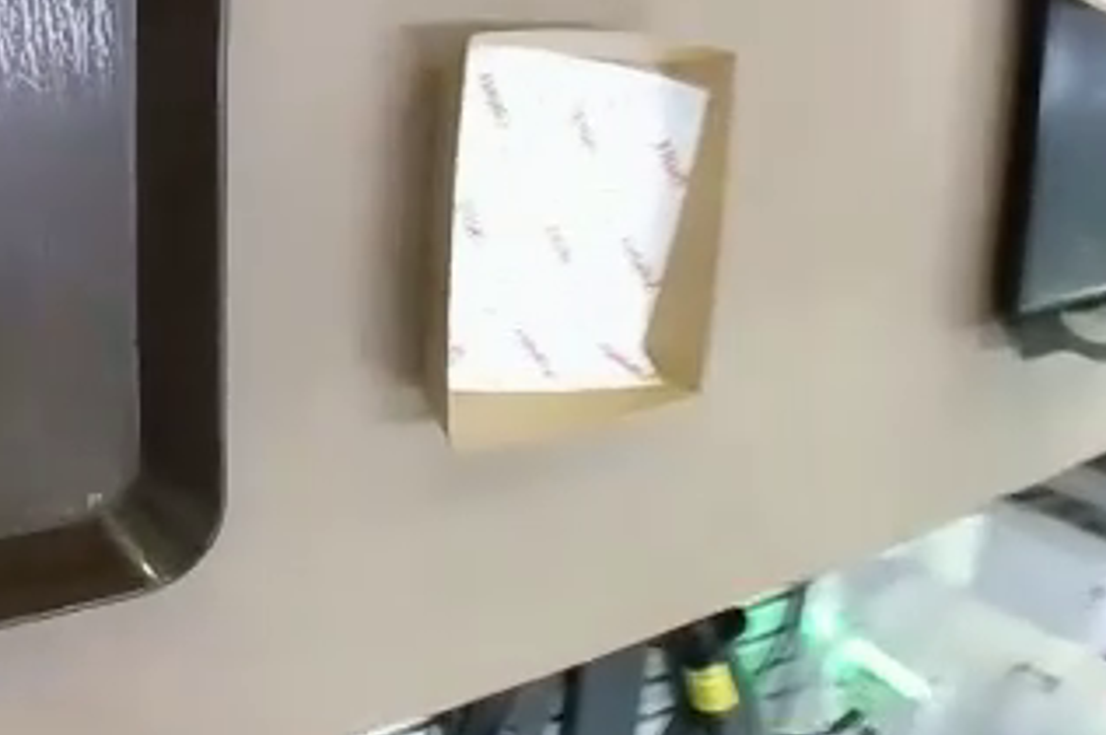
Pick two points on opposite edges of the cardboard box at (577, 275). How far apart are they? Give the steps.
Physical span ≈ 15.3 cm
Endpoints: (569, 431), (591, 32)
Span in the image = sqrt((591 - 569)^2 + (431 - 32)^2) = 400 px
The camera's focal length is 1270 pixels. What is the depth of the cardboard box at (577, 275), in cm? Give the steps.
Distance = focal length * physical span / span in the image = 1270 * 15.3 / 400 = 48.6 cm
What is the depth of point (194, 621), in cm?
43.8
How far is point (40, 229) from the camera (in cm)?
36.2
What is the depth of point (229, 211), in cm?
36.9
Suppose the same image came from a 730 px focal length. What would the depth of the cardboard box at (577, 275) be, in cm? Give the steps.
Distance = focal length * physical span / span in the image = 730 * 15.3 / 400 = 27.9 cm
